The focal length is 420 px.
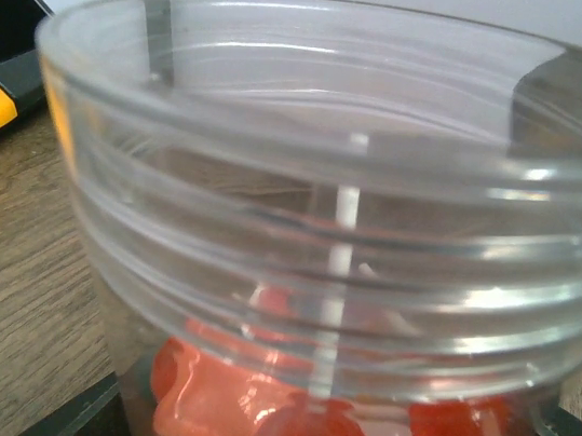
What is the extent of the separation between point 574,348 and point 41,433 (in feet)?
0.707

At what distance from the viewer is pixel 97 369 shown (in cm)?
14.7

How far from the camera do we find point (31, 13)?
1.069 feet

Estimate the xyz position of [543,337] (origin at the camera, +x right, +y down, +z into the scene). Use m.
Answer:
(0.120, 0.056, 0.193)

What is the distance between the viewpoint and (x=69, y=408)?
0.070 meters

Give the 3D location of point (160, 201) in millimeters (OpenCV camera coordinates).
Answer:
(-68, -9, 224)

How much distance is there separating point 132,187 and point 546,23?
50.2cm

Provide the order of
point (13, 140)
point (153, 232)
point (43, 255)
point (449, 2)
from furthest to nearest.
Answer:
1. point (449, 2)
2. point (13, 140)
3. point (153, 232)
4. point (43, 255)

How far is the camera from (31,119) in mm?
306

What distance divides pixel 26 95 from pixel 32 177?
5.7 centimetres

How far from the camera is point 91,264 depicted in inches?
7.54

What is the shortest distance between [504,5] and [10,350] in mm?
574

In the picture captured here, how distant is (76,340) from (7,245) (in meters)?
0.071

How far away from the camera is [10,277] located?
0.584 feet

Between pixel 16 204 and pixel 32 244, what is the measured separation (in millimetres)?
38

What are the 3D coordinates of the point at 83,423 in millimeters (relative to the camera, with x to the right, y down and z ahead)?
(-32, 32, 65)

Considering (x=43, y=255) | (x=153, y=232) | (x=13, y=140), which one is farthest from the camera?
(x=13, y=140)

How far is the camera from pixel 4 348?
15.0 cm

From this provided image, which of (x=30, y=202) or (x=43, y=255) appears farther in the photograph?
(x=30, y=202)

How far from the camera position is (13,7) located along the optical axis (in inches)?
12.73

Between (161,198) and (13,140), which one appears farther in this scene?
(13,140)

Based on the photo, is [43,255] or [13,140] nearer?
[43,255]

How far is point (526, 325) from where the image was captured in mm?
196
